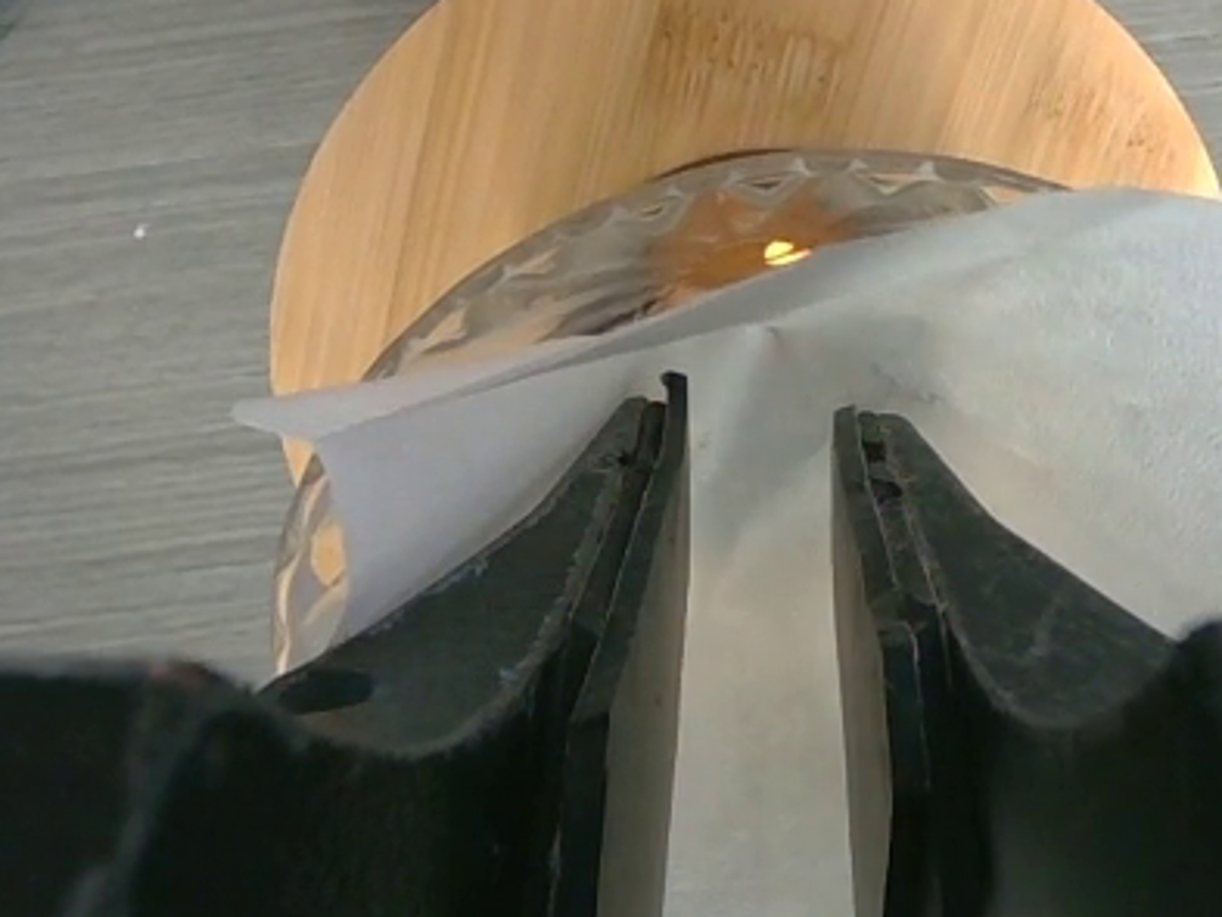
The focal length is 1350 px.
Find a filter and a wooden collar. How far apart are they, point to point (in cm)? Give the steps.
Filter: at (1170, 405), depth ≈ 12.8 cm
Wooden collar: at (719, 48), depth ≈ 15.1 cm
Difference across the image ≈ 5.8 cm
Depth difference = 15.1 − 12.8 = 2.3 cm
Total distance = √(difference across the image² + depth difference²) = √(5.8² + 2.3²) = 6.2 cm
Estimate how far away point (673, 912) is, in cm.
13.4
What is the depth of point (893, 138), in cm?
15.7
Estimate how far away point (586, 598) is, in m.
0.088
